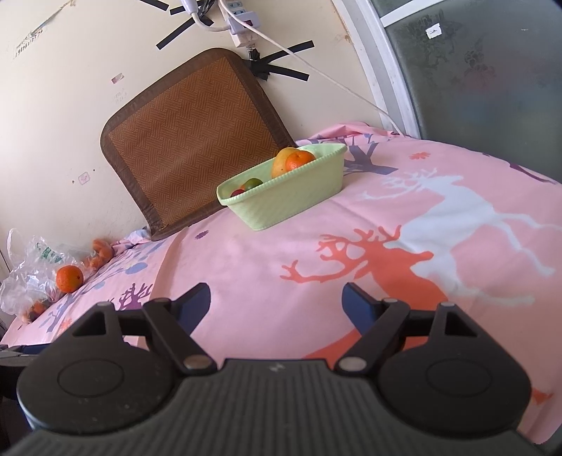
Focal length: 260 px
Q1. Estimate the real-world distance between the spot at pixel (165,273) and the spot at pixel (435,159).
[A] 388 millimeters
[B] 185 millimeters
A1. A

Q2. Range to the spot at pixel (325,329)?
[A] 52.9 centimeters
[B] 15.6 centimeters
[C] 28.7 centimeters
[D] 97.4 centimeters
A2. B

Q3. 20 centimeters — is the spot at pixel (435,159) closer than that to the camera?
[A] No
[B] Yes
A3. A

